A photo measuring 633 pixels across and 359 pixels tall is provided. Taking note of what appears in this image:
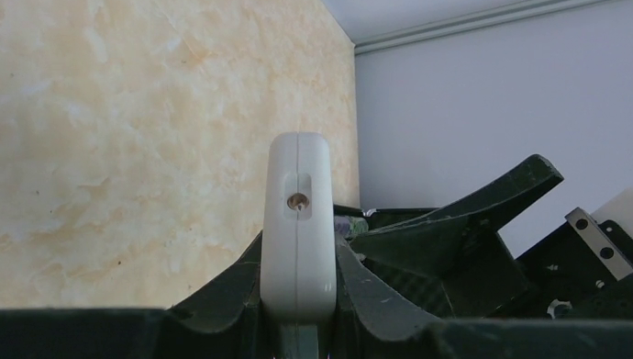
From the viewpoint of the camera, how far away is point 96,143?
0.932ft

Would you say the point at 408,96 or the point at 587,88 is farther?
the point at 408,96

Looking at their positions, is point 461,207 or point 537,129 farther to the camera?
point 537,129

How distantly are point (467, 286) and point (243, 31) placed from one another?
0.39 meters

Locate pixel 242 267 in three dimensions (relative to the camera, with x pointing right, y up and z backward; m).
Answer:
(-0.019, -0.023, -0.103)

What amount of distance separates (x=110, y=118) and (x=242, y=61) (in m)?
0.21

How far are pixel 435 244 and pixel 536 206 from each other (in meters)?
0.66

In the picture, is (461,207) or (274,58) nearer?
(461,207)

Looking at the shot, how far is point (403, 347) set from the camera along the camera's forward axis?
4.5cm

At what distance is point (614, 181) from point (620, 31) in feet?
0.94

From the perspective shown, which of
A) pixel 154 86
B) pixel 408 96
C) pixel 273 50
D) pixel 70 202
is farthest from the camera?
pixel 408 96

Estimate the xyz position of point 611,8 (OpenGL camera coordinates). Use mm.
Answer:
(569, 330, -792)

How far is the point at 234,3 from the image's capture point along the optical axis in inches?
18.50

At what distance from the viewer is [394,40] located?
934 mm

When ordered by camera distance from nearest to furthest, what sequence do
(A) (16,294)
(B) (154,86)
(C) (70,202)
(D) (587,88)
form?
1. (A) (16,294)
2. (C) (70,202)
3. (B) (154,86)
4. (D) (587,88)

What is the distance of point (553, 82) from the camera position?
81.2cm

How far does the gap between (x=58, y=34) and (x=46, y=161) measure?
0.290ft

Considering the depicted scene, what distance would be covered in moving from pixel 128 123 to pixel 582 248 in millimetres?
319

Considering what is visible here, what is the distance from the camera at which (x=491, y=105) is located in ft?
2.80

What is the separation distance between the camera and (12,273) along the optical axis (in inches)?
8.83

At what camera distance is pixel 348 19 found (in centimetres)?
86.1

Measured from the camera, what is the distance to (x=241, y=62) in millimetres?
477

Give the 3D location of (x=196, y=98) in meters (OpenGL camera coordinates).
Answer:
(-0.120, 0.081, -0.393)
